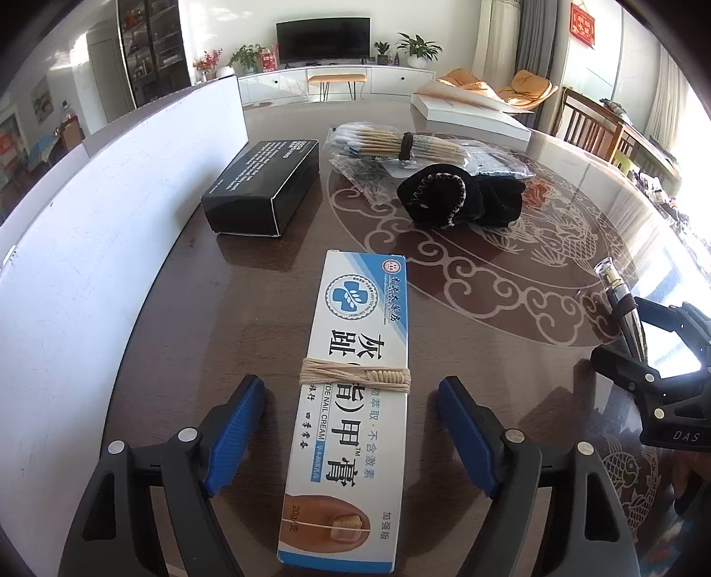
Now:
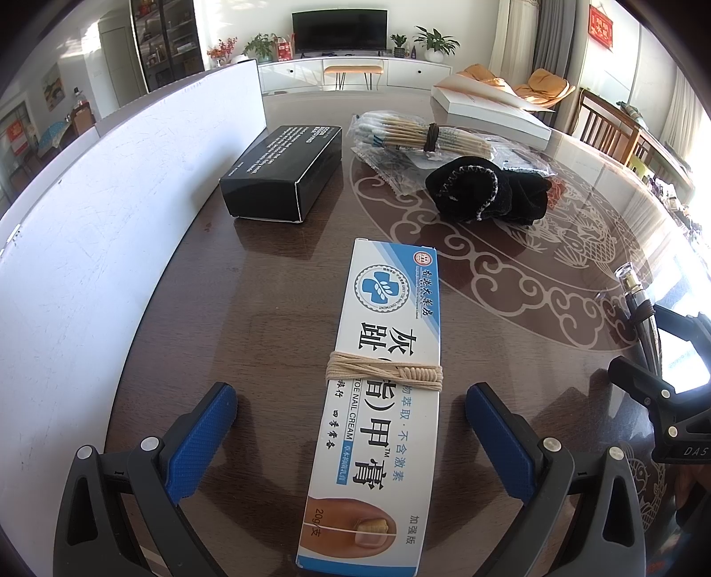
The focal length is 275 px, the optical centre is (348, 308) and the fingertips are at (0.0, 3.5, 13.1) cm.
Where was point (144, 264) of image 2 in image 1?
[132, 281]
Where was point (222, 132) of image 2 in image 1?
[203, 150]
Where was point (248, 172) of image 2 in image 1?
[227, 190]
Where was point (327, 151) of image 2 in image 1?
[303, 165]
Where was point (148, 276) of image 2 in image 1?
[134, 293]
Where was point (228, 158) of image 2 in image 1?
[209, 176]
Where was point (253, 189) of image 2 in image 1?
[232, 206]
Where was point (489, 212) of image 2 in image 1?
[462, 217]
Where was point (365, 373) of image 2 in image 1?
[335, 377]
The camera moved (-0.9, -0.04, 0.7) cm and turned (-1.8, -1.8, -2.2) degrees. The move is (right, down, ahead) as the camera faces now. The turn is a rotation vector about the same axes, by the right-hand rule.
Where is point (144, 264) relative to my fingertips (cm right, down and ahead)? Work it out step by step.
Match in image 1: (132, 281)
Lens distortion: too large to triangulate
Depth ≈ 13.8 cm
Right of the camera ≈ -12.9 cm
Down from the camera ≈ -2.8 cm
From the fingertips = (right, down, depth) − fingertips = (-12.9, -2.8, 13.8) − (0.0, 3.5, 13.1) = (-12.9, -6.3, 0.7) cm
Is that point where the fingertips would close? no
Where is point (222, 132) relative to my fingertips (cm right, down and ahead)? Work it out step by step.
Match in image 1: (203, 150)
Lens distortion: too large to triangulate
Depth ≈ 19.8 cm
Right of the camera ≈ -11.7 cm
Down from the camera ≈ -16.5 cm
From the fingertips = (right, down, depth) − fingertips = (-11.7, -16.5, 19.8) − (0.0, 3.5, 13.1) = (-11.7, -20.0, 6.7) cm
Is that point where the fingertips would close? no
